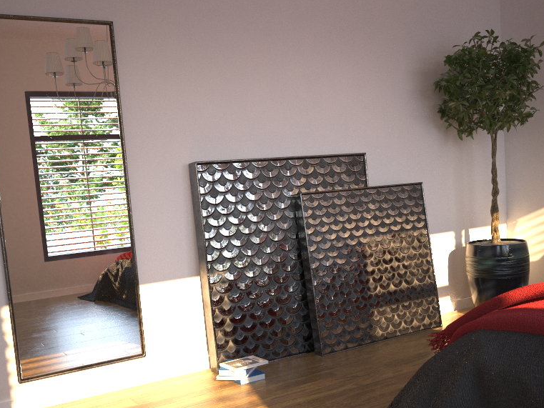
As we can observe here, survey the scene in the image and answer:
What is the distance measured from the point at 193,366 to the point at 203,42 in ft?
6.27

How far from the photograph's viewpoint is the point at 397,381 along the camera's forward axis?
3.29 meters

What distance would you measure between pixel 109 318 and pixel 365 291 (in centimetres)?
163

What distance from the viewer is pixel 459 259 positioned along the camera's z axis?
486cm

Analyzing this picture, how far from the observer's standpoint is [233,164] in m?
3.79

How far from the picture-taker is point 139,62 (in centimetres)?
359

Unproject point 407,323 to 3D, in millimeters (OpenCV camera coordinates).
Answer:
(914, 806, 4223)

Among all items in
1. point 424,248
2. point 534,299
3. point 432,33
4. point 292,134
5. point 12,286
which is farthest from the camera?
point 432,33

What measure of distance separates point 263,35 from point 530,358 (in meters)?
2.55

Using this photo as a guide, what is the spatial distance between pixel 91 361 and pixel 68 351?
14 cm

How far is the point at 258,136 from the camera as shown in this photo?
3968mm

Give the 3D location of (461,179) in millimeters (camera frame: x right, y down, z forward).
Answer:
(1454, -185, 4866)

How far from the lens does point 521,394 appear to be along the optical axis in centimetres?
225

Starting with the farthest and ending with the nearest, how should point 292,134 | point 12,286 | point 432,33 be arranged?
point 432,33 > point 292,134 > point 12,286

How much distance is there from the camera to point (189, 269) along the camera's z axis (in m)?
3.73

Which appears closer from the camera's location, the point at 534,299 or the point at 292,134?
the point at 534,299

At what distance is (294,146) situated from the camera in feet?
13.5

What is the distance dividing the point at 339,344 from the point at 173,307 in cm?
107

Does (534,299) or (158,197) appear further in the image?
(158,197)

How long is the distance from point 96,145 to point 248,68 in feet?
3.50

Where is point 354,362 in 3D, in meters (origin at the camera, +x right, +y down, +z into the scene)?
(0.49, 0.94, 3.68)

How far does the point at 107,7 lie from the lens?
3.50 meters

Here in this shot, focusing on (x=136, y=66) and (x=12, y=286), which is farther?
(x=136, y=66)
